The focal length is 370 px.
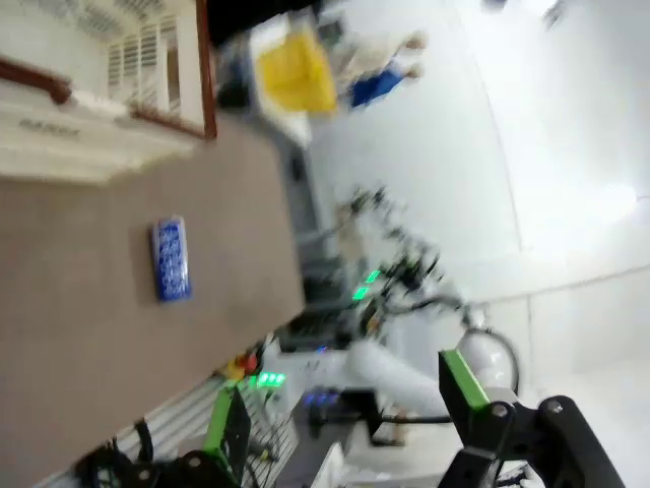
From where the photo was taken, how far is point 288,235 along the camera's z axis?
51.22 inches

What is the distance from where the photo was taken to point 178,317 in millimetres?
612

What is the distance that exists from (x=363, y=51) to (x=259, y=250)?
1790mm

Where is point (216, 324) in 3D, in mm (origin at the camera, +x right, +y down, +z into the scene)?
(-211, 151, 735)

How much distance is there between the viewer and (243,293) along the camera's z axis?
885 millimetres

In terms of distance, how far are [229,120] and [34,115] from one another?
78.4cm

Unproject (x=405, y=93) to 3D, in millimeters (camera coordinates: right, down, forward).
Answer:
(1045, -1899, 4053)

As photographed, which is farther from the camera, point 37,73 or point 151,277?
point 151,277

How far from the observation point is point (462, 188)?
4052 millimetres

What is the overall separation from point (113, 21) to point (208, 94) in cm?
22.8

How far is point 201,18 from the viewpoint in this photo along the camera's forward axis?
420 millimetres

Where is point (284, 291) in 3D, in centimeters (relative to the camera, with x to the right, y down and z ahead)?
(-10.7, 12.6, 117.2)

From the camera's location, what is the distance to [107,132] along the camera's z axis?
0.306 m

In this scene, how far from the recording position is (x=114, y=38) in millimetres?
456

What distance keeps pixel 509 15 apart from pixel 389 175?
8.835 ft

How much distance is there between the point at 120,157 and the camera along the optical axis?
392 mm

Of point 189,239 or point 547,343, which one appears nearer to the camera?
point 189,239

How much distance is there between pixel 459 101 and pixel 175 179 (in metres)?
4.114

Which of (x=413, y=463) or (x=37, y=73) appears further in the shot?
(x=413, y=463)

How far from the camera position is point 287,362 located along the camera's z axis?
1097mm

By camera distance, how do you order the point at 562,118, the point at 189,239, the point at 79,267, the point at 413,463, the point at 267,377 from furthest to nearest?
the point at 562,118
the point at 413,463
the point at 267,377
the point at 189,239
the point at 79,267

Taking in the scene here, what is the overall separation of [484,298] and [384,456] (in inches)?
87.00

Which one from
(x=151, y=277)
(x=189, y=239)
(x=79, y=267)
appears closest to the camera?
(x=79, y=267)
